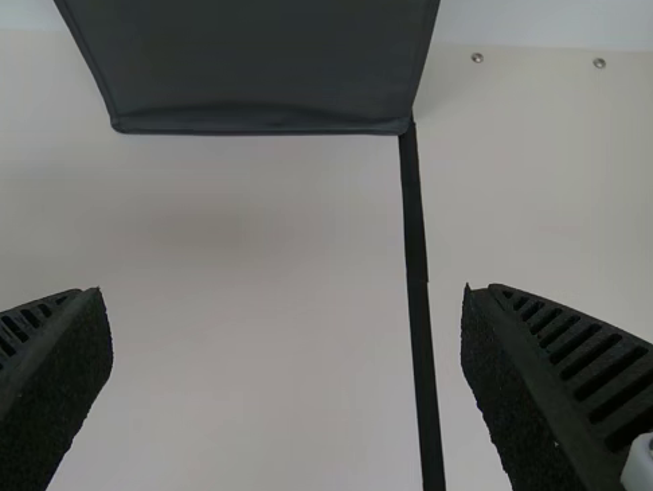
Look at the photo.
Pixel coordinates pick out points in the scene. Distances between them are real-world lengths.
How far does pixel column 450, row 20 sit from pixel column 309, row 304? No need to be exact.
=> About 0.35 metres
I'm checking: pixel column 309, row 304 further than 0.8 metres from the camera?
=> Nope
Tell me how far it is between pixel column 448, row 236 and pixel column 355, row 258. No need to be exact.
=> About 0.09 metres
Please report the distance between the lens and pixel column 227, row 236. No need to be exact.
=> About 0.48 metres
